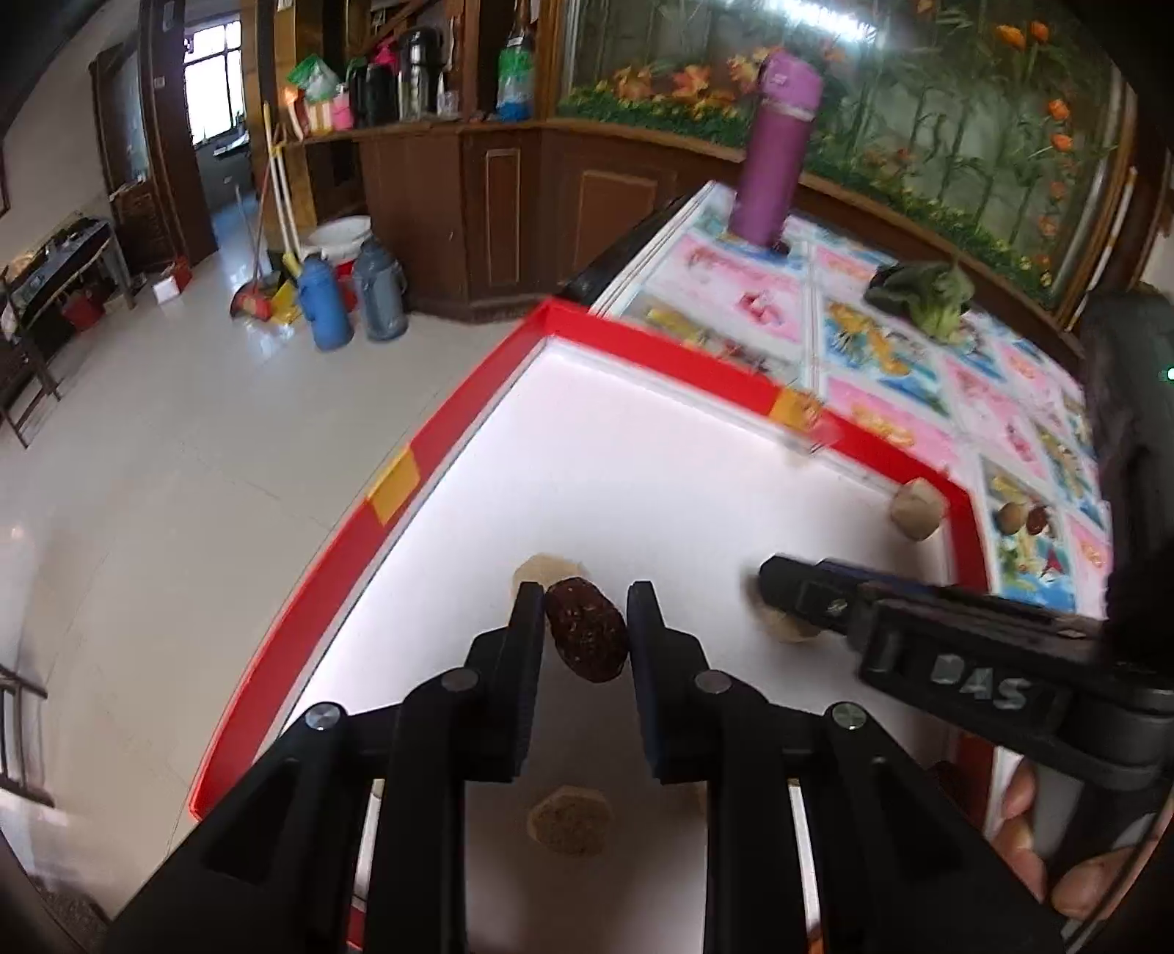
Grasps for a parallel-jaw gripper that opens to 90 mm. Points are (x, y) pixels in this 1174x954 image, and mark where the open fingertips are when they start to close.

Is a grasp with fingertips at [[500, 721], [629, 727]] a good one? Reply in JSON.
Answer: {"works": false, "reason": "misses"}

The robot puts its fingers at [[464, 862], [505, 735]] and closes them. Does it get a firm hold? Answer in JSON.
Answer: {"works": false, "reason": "misses"}

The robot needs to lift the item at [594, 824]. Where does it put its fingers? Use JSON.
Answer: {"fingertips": [[508, 861], [623, 771]]}

